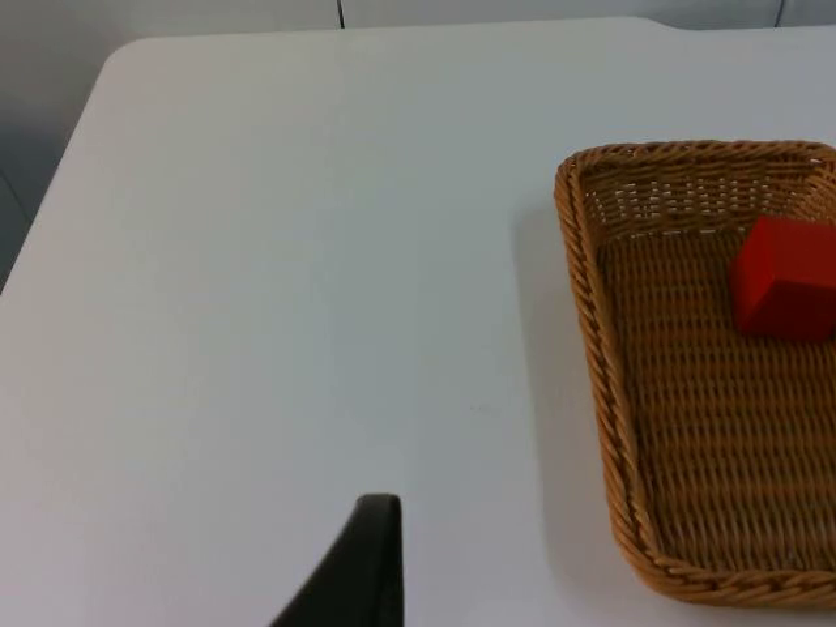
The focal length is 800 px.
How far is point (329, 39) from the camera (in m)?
0.749
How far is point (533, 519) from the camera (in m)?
0.426
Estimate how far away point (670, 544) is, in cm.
40.2
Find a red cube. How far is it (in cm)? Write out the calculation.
Location: (784, 278)
Endpoints: (783, 218), (783, 338)
Span in pixels = 338 - 218 = 120 px
Real span ≈ 7.0 cm
Depth = focal length * real span / span in pixels = 800 * 7.0 / 120 = 46.7 cm
